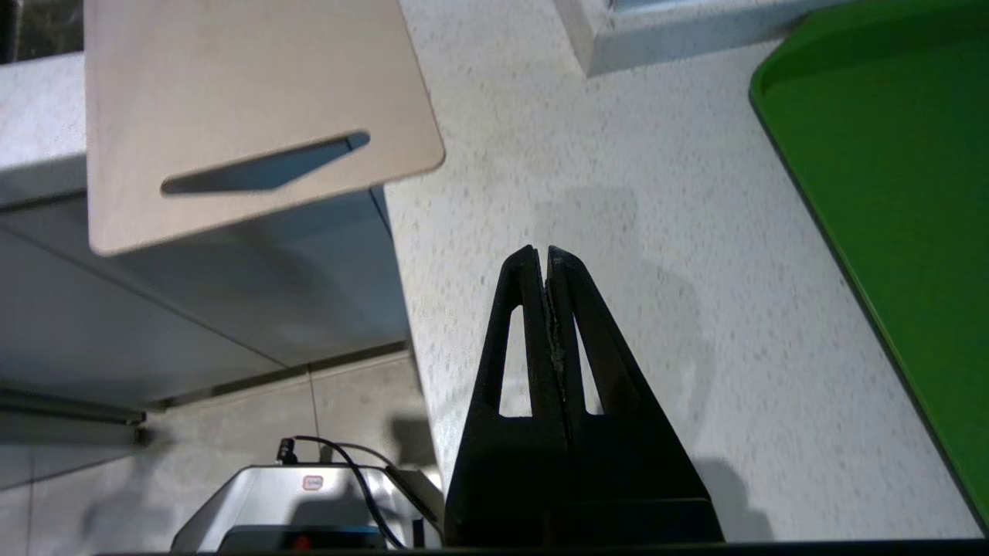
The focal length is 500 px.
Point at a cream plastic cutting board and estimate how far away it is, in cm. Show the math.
Pixel: (232, 82)
Edges: (87, 127), (434, 120)
Size in the image = √((434 − 87)² + (127 − 120)²) = 347 px
True size ≈ 26.8 cm
Depth = focal length × true size ÷ size in the image = 500 × 26.8 ÷ 347 = 38.6 cm
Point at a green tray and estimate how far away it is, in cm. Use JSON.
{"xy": [870, 87], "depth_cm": 37.6}
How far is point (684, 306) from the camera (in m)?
0.323
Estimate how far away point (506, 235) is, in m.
0.343
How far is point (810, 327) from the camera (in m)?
0.315
